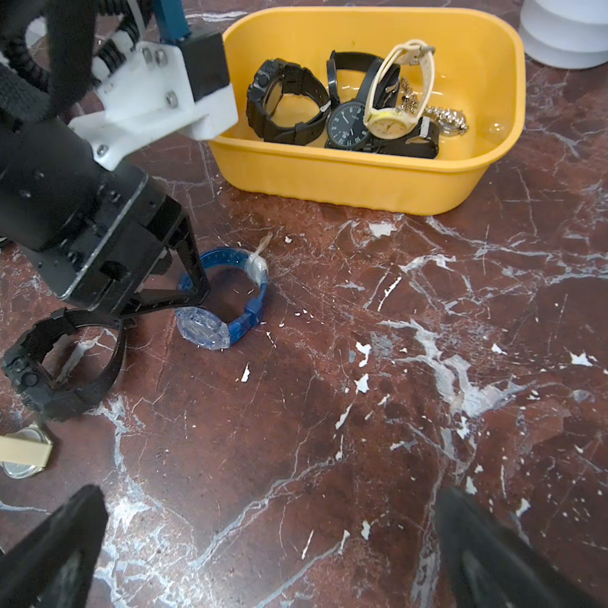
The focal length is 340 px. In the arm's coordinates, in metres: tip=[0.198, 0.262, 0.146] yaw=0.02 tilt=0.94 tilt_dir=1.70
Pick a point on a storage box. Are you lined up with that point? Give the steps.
Storage box: pixel (480, 62)
Where the gripper would land if it went straight down: (302, 497)
Offset right in the picture ≈ 0.166 m
Offset up in the picture ≈ 0.309 m
Picture right, in the arm's axes = (cos(yaw), sin(yaw)) = (cos(0.02), sin(0.02)) = (1.000, 0.020)
Picture up, in the arm's axes = (-sin(yaw), cos(yaw)) = (-0.020, 1.000)
Move = offset right · picture right + offset up · picture up = 0.166 · (1.000, 0.020) + 0.309 · (-0.020, 1.000) = (0.160, 0.312) m
New position = tip + move = (0.198, 0.262) + (0.160, 0.312) = (0.358, 0.574) m
Length of the move = √(0.160² + 0.312²) = 0.351 m
Lined up (within 0.02 m)? 0.351 ≥ 0.02, so no
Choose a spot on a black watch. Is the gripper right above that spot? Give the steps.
Black watch: pixel (280, 79)
Where the gripper would land if it went straight down: (302, 497)
Offset right in the picture ≈ -0.005 m
Offset up in the picture ≈ 0.323 m
Picture right, in the arm's axes = (cos(yaw), sin(yaw)) = (cos(0.02), sin(0.02)) = (1.000, 0.020)
Picture up, in the arm's axes = (-sin(yaw), cos(yaw)) = (-0.020, 1.000)
Move = offset right · picture right + offset up · picture up = -0.005 · (1.000, 0.020) + 0.323 · (-0.020, 1.000) = (-0.011, 0.323) m
New position = tip + move = (0.198, 0.262) + (-0.011, 0.323) = (0.187, 0.585) m
Length of the move = √((-0.011)² + 0.323²) = 0.323 m
Lined up (within 0.02 m)? 0.323 ≥ 0.02, so no
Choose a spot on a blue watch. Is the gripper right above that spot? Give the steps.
Blue watch: pixel (203, 328)
Where the gripper would land if it went straight down: (302, 497)
Offset right in the picture ≈ -0.063 m
Offset up in the picture ≈ 0.097 m
Picture right, in the arm's axes = (cos(yaw), sin(yaw)) = (cos(0.02), sin(0.02)) = (1.000, 0.020)
Picture up, in the arm's axes = (-sin(yaw), cos(yaw)) = (-0.020, 1.000)
Move = offset right · picture right + offset up · picture up = -0.063 · (1.000, 0.020) + 0.097 · (-0.020, 1.000) = (-0.065, 0.096) m
New position = tip + move = (0.198, 0.262) + (-0.065, 0.096) = (0.133, 0.358) m
Length of the move = √((-0.065)² + 0.096²) = 0.116 m
Lined up (within 0.02 m)? 0.116 ≥ 0.02, so no
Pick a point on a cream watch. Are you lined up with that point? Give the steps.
Cream watch: pixel (388, 123)
Where the gripper would land if it went straight down: (302, 497)
Offset right in the picture ≈ 0.082 m
Offset up in the picture ≈ 0.251 m
Picture right, in the arm's axes = (cos(yaw), sin(yaw)) = (cos(0.02), sin(0.02)) = (1.000, 0.020)
Picture up, in the arm's axes = (-sin(yaw), cos(yaw)) = (-0.020, 1.000)
Move = offset right · picture right + offset up · picture up = 0.082 · (1.000, 0.020) + 0.251 · (-0.020, 1.000) = (0.077, 0.253) m
New position = tip + move = (0.198, 0.262) + (0.077, 0.253) = (0.275, 0.515) m
Length of the move = √(0.077² + 0.253²) = 0.264 m
Lined up (within 0.02 m)? 0.264 ≥ 0.02, so no
